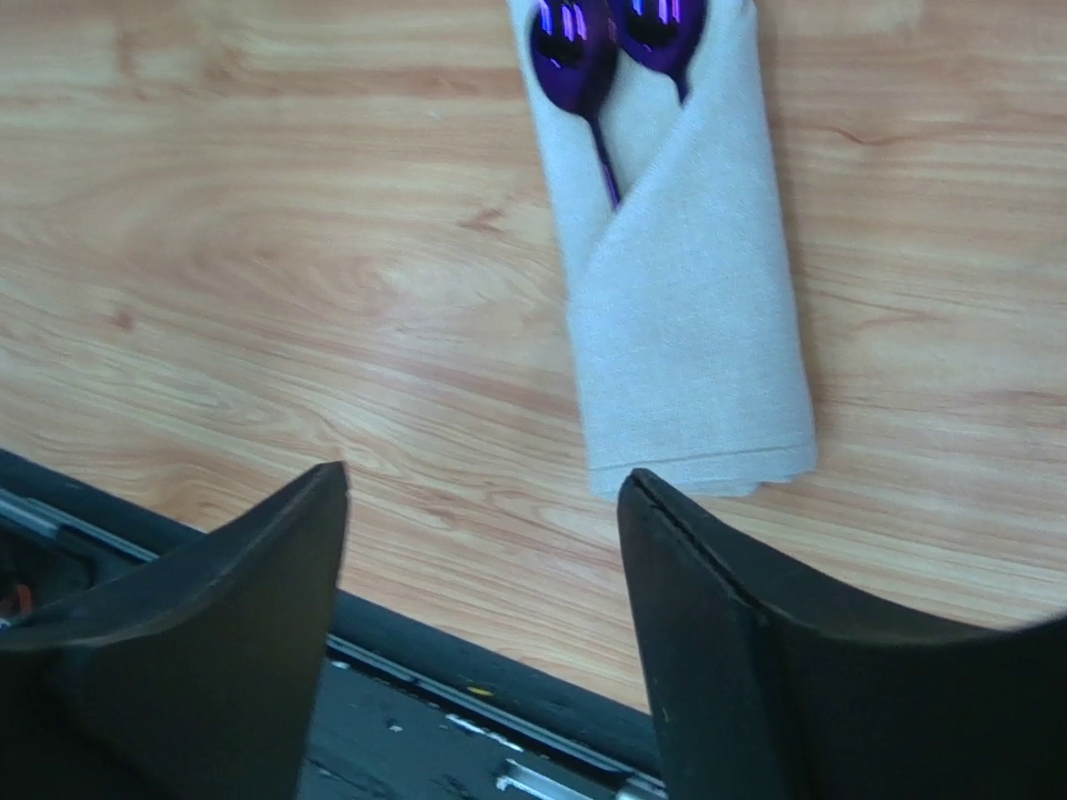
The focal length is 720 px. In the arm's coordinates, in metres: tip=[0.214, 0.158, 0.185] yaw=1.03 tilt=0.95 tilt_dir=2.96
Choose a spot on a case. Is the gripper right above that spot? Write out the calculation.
Case: pixel (692, 333)
Going straight down, the gripper lands at: (656, 434)
Gap right in the image: about 0.014 m
Gap up in the image: about 0.040 m
Image right, in the arm's axes = (cos(yaw), sin(yaw)) = (cos(1.03), sin(1.03)) = (0.515, 0.857)
Image up, in the arm's axes = (-sin(yaw), cos(yaw)) = (-0.857, 0.515)
Move = gap right * image right + gap up * image up = 0.014 * (0.515, 0.857) + 0.040 * (-0.857, 0.515) = (-0.027, 0.033) m
Target = tip + move = (0.214, 0.158) + (-0.027, 0.033) = (0.187, 0.191) m
Length of the move = sqrt((-0.027)^2 + 0.033^2) = 0.043 m
Lined up (within 0.02 m)? 0.043 >= 0.02, so no
